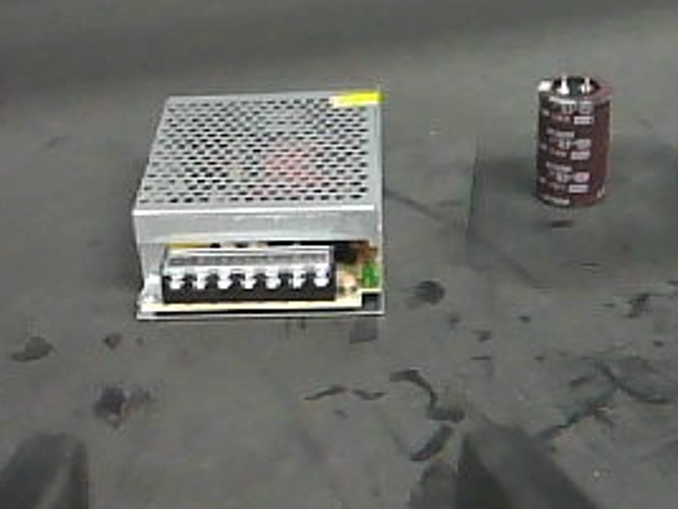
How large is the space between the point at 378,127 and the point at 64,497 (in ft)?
1.437

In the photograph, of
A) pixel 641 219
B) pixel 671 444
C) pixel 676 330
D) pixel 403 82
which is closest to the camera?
pixel 671 444

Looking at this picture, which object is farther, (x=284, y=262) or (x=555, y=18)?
(x=555, y=18)

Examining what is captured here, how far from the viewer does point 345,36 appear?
2.372 feet

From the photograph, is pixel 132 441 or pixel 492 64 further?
pixel 492 64

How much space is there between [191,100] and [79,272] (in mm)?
100

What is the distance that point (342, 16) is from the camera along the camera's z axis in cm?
75.1

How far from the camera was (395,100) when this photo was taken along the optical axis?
2.126 feet

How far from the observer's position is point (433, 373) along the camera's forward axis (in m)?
0.453

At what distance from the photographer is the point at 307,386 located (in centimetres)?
45.0

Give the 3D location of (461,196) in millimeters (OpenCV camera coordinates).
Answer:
(54, -26, 559)

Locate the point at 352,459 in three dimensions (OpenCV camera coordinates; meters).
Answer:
(0.004, 0.068, 0.416)

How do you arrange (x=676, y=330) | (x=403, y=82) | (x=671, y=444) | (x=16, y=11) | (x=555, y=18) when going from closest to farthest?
(x=671, y=444) → (x=676, y=330) → (x=403, y=82) → (x=555, y=18) → (x=16, y=11)

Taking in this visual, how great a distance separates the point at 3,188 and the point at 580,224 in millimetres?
266

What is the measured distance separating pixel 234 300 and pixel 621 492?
0.164 m

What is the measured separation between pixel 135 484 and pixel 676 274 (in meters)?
0.228

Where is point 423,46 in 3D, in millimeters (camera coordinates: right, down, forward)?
(48, -117, 706)

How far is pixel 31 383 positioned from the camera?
18.04 inches

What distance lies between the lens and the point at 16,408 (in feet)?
1.460

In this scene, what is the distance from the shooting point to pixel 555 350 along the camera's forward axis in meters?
0.462

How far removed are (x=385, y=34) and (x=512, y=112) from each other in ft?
0.410

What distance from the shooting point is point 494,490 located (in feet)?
0.346

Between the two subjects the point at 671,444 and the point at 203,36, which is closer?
the point at 671,444
